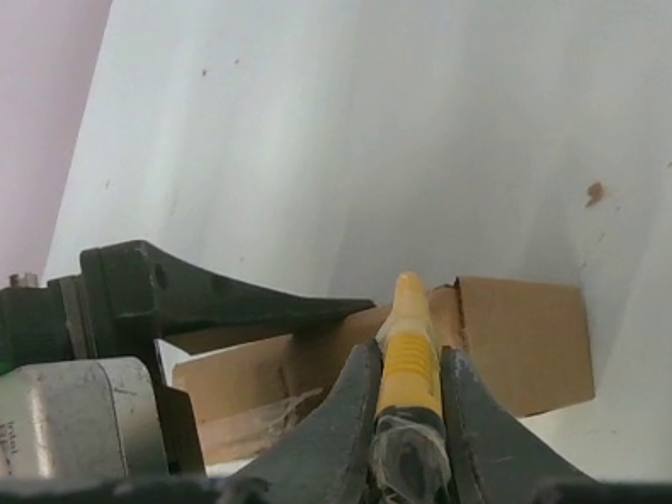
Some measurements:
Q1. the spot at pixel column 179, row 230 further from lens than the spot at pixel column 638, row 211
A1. Yes

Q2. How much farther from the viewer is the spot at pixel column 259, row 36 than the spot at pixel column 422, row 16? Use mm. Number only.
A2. 135

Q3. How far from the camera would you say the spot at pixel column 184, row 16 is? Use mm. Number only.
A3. 649

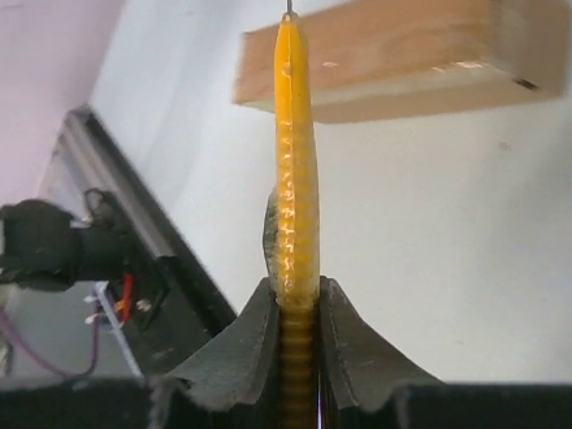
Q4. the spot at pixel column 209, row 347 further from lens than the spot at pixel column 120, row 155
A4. No

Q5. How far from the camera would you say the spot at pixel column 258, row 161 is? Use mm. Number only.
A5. 471

